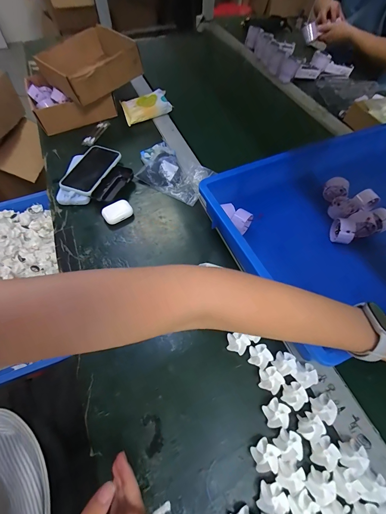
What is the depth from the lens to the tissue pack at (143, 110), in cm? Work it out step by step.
Edge pixels: (124, 115), (167, 100)
Physical size parallel to the image plane ≈ 13.1 cm
Size in pixels = √((167 − 124)² + (115 − 100)²) = 46 px
Focal length ≈ 260 px
Depth = focal length × physical size ÷ size in pixels = 260 × 13.1 ÷ 46 = 74.0 cm
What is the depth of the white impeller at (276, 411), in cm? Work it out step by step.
Edge pixels: (275, 397), (275, 428)
Physical size parallel to the image plane ≈ 4.2 cm
Size in pixels = 428 − 397 = 31 px
Depth = focal length × physical size ÷ size in pixels = 260 × 4.2 ÷ 31 = 35.2 cm
